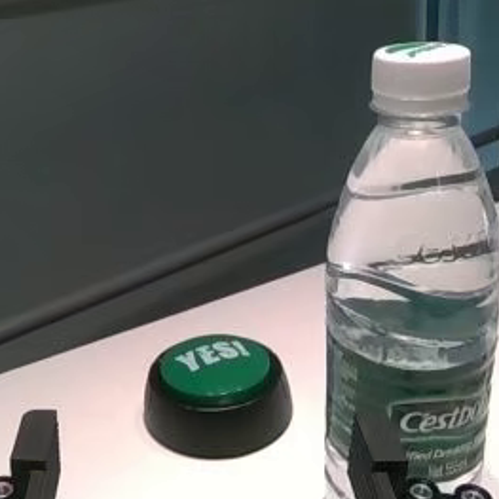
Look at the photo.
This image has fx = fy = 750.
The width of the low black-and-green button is 3.1in.
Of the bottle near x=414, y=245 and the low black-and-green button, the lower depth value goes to the bottle.
